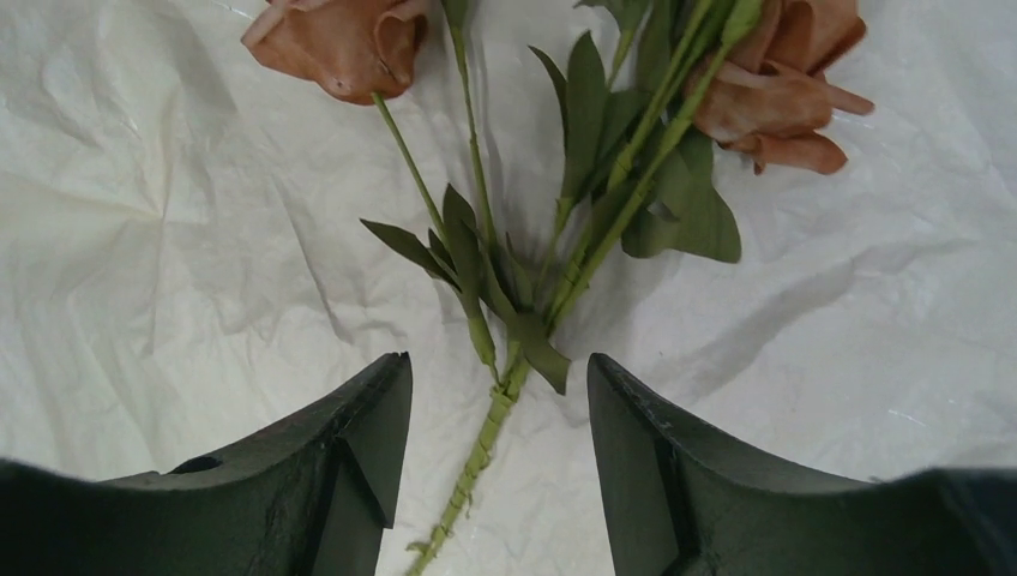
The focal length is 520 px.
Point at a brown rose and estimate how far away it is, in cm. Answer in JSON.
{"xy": [344, 45], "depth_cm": 13.0}
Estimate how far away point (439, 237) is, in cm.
16.4
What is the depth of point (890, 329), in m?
0.158
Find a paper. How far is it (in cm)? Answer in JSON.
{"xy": [206, 294], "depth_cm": 19.9}
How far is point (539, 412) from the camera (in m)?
0.187
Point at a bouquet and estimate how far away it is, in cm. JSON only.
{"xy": [729, 89], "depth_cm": 12.0}
